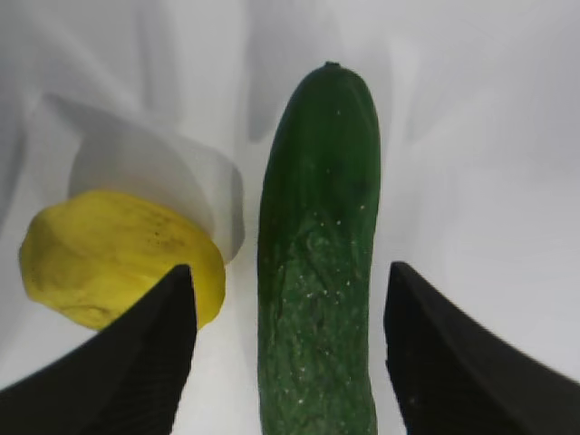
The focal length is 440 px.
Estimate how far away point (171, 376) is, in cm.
9.8
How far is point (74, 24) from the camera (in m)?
0.17
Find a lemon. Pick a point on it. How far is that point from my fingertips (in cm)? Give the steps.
Where the fingertips would meet: pixel (287, 294), depth ~ 12.1 cm
Lemon: pixel (95, 249), depth ~ 15.7 cm
Forward = object depth - fingertip depth = 15.7 - 12.1 = 3.6 cm
Right of the fingertips ~ -6.8 cm
Down from the fingertips ~ -0.8 cm
Total distance = sqrt(forward**2 + right**2 + down**2) = sqrt(3.6**2 + (-6.8)**2 + (-0.8)**2) = 7.7 cm
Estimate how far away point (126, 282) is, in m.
0.16
